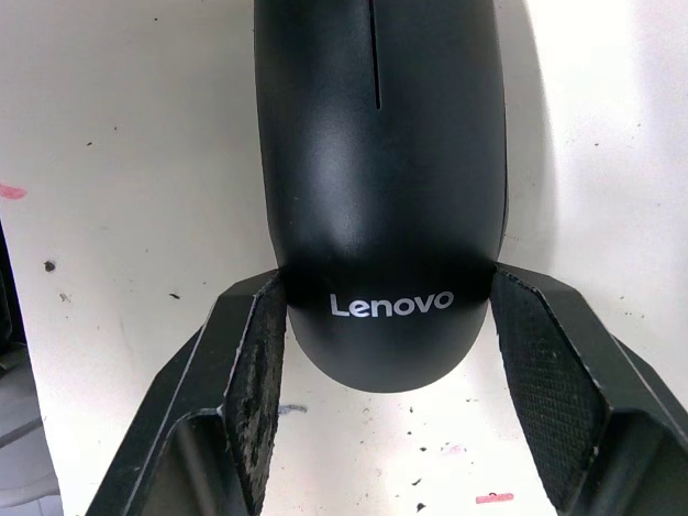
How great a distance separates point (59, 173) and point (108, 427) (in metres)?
0.077

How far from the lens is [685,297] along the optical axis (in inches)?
4.45

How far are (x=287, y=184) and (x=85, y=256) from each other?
0.238 ft

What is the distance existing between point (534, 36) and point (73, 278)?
143 mm

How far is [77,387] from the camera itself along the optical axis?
0.128m

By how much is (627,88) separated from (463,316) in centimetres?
7.4

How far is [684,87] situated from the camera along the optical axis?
0.349 feet

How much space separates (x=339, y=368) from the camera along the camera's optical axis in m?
0.097

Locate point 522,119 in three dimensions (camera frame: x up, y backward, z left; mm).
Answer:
(36, -110, -46)

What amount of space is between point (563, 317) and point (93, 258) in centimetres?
12.0

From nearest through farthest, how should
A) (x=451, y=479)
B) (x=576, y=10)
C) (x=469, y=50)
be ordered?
1. (x=469, y=50)
2. (x=576, y=10)
3. (x=451, y=479)

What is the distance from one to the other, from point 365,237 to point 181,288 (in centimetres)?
6.4

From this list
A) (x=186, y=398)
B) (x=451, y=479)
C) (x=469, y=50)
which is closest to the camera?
(x=186, y=398)

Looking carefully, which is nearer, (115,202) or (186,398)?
(186,398)

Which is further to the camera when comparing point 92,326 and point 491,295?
point 92,326

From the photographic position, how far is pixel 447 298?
8.7 centimetres

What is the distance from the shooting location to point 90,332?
0.126 metres

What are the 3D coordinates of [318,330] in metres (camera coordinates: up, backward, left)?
(-0.016, -0.094, 0.006)

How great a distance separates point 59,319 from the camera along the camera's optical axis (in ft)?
0.412

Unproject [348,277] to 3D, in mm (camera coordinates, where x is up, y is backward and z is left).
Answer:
(-4, -85, -1)

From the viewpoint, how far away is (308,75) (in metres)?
0.083

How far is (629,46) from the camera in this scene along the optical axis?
10.6 cm

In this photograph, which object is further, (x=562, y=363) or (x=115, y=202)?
(x=115, y=202)
